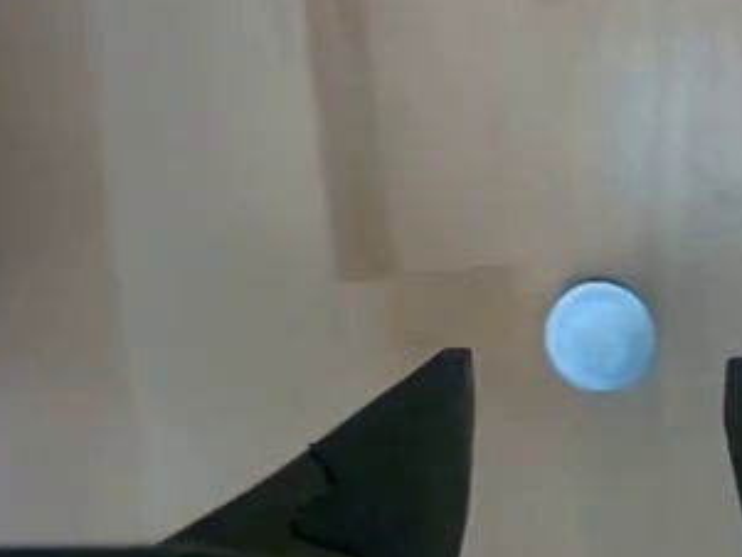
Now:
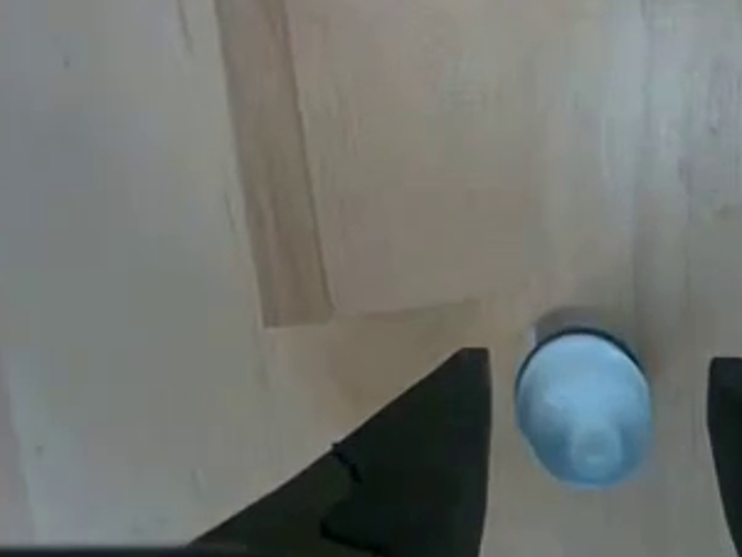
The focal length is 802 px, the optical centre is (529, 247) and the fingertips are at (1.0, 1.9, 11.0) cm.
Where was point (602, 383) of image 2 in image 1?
[615, 312]
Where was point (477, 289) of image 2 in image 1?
[514, 253]
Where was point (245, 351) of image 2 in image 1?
[322, 301]
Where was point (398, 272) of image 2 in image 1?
[450, 239]
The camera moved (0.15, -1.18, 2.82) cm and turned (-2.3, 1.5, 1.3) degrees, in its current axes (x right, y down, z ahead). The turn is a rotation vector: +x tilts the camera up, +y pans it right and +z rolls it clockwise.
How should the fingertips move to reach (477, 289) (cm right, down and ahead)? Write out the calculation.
Match in image 1: (514, 253)
Lens distortion: small
Without the rotation = (514, 253) rotated by (2.3, -1.5, -1.3) degrees = (493, 221)
Disparity in y = 221 - 289 = -68 px
Pixels from centre = 221 - 247 = -26 px
Depth = (focal length * move down - pixels from centre * move ahead) / disparity = (802 * (-1.18) - (-26) * 2.82) / (-68) = (-946.36 - (-73.32)) / (-68) = -873.04 / (-68) = 12.8 cm
Right of the camera = (x - centre x) * depth / focal length = (477 - 529) * 12.8 / 802 = -0.8 cm
Down from the camera = (y - centre y) * depth / focal length = (289 - 247) * 12.8 / 802 = 0.7 cm
From the fingertips = (right, down, depth) - fingertips = (-0.8, 0.7, 12.8) - (1.0, 1.9, 11.0) = (-1.8, -1.2, 1.8) cm
Is that point where the fingertips would close? no
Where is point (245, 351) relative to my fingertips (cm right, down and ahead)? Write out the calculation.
Match in image 1: (322, 301)
Lens distortion: small
Without the rotation = (322, 301) rotated by (2.3, -1.5, -1.3) degrees = (301, 274)
Disparity in y = 274 - 351 = -77 px
Pixels from centre = 274 - 247 = 27 px
Depth = (focal length * move down - pixels from centre * move ahead) / disparity = (802 * (-1.18) - 27 * 2.82) / (-77) = (-946.36 - 76.14) / (-77) = -1022.5 / (-77) = 13.3 cm
Right of the camera = (x - centre x) * depth / focal length = (245 - 529) * 13.3 / 802 = -4.7 cm
Down from the camera = (y - centre y) * depth / focal length = (351 - 247) * 13.3 / 802 = 1.7 cm
From the fingertips = (right, down, depth) - fingertips = (-4.7, 1.7, 13.3) - (1.0, 1.9, 11.0) = (-5.7, -0.2, 2.3) cm
Is that point where the fingertips would close? no
